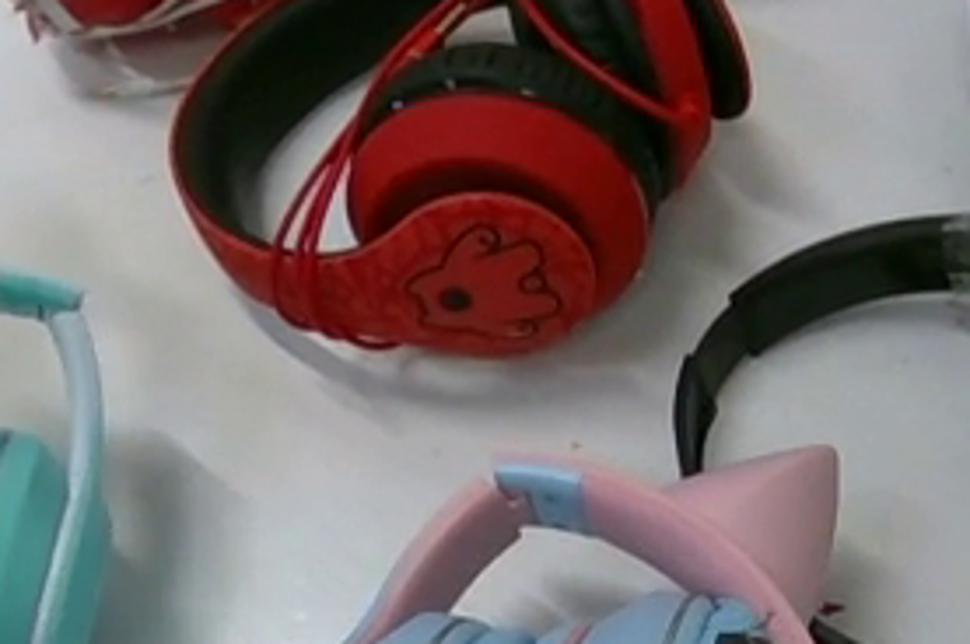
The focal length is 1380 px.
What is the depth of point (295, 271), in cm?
39.4
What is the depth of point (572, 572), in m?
0.376
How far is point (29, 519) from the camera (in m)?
0.354
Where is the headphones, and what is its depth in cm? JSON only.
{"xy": [509, 169], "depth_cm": 35.8}
